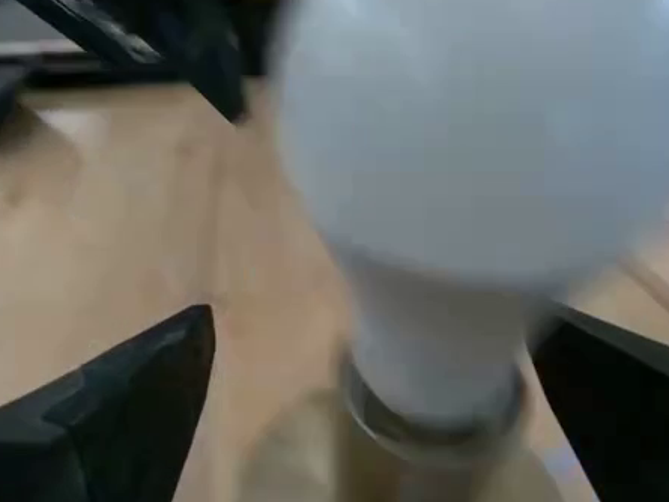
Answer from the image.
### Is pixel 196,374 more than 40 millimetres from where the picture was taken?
Yes.

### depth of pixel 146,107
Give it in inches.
17.4 inches.

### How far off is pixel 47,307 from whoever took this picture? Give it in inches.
9.1 inches.

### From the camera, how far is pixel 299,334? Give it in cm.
22.0 centimetres.

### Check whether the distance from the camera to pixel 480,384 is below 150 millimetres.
Yes.

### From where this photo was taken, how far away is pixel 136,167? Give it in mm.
347 millimetres.

